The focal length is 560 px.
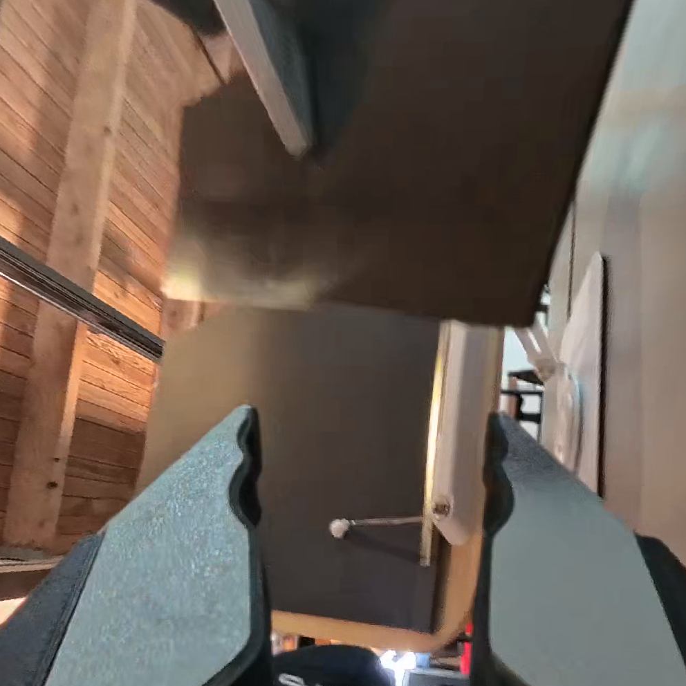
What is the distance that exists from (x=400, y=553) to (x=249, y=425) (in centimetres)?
21.6

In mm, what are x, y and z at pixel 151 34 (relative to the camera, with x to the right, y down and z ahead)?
(-1411, -2201, 4904)

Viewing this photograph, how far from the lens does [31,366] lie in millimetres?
3450

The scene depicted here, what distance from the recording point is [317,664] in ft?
4.75

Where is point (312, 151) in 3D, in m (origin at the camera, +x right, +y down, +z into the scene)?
(-0.007, -0.046, 0.157)

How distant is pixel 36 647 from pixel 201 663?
2.2cm

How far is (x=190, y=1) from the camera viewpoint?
270 mm

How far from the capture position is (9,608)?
2.10 meters

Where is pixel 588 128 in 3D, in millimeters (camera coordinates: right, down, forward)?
(38, -31, 93)

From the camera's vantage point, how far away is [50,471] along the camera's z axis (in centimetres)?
320.6

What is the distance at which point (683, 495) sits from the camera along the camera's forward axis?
0.633 ft

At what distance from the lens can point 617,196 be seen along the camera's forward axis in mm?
373

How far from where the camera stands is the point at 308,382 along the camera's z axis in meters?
0.43

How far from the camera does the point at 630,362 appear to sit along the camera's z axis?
11.56 inches

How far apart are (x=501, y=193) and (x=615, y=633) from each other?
7.5cm
